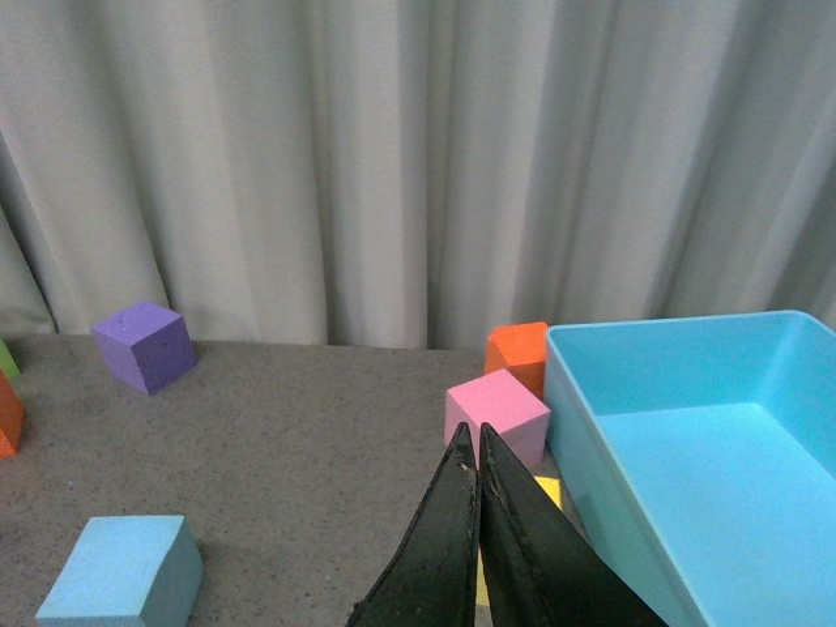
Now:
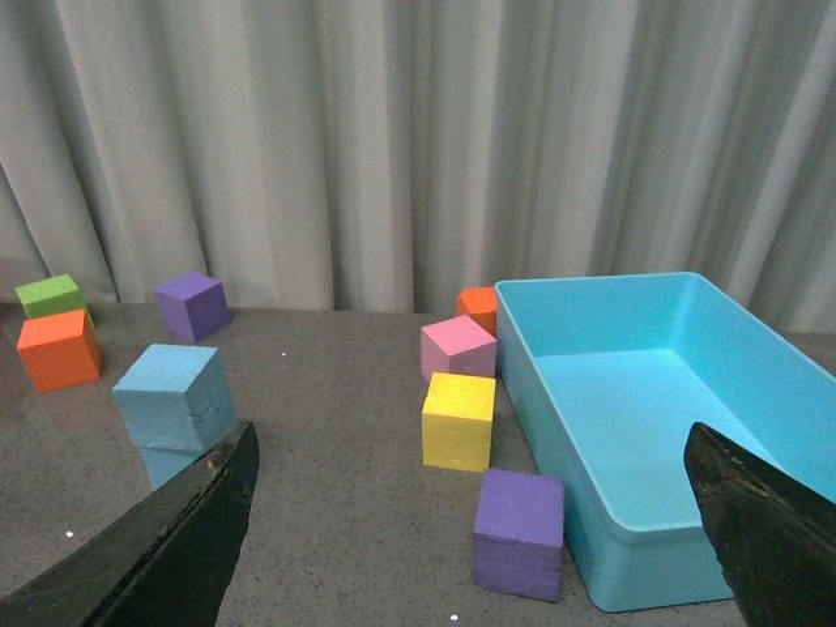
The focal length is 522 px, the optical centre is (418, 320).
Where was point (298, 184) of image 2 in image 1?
[280, 190]
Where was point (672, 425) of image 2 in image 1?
[787, 527]
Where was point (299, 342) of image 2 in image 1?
[284, 395]
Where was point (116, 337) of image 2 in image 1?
[47, 387]
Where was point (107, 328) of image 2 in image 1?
[37, 373]
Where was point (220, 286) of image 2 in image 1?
[180, 322]
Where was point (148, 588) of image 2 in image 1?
on the gripper
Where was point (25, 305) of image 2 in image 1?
out of view
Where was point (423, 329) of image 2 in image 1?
[449, 391]
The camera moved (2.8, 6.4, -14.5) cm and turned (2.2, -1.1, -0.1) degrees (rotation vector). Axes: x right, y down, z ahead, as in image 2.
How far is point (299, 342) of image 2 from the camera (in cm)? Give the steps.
Same point in image 1: (284, 395)
Lens distortion: small
Without the rotation = (284, 395) rotated by (-2.2, 1.1, 0.1) degrees = (294, 415)
Disparity in y = 415 − 342 = 73 px
Pixels from centre = 415 − 320 = 95 px
Depth = (focal length × move down − pixels from centre × move ahead) / disparity = (522 × 6.4 − 95 × (-14.5)) / 73 = (3340.8 − (-1377.5)) / 73 = 4718.3 / 73 = 64.6 cm
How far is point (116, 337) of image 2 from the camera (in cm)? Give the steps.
Same point in image 1: (47, 387)
Lens distortion: small
Without the rotation = (47, 387) rotated by (-2.2, 1.1, 0.1) degrees = (60, 406)
Disparity in y = 406 − 337 = 69 px
Pixels from centre = 406 − 320 = 86 px
Depth = (focal length × move down − pixels from centre × move ahead) / disparity = (522 × 6.4 − 86 × (-14.5)) / 69 = (3340.8 − (-1247)) / 69 = 4587.8 / 69 = 66.5 cm
